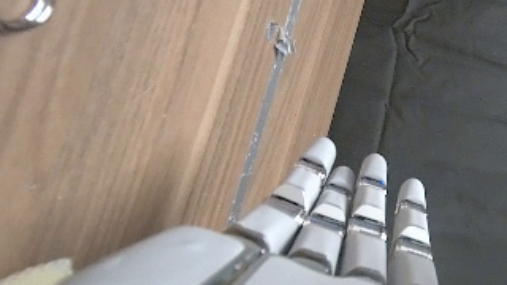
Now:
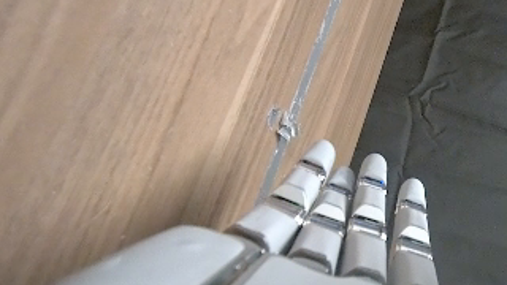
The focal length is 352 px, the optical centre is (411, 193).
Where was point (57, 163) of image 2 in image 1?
[119, 37]
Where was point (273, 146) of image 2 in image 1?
[272, 60]
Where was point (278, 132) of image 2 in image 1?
[276, 46]
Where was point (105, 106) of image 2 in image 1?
out of view
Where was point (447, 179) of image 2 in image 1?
[432, 109]
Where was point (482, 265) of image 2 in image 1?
[465, 188]
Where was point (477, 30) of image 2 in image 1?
out of view
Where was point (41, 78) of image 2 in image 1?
out of view
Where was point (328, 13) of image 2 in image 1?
out of view
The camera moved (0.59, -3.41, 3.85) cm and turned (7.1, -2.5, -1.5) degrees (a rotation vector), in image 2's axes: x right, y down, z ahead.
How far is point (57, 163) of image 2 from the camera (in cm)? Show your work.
Same point in image 1: (119, 37)
Lens distortion: small, but non-square pixels can throw off triangulation
Depth by eye ≈ 11.6 cm
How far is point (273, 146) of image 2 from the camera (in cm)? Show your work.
Same point in image 1: (272, 60)
Lens distortion: small, but non-square pixels can throw off triangulation
Depth by eye ≈ 26.9 cm
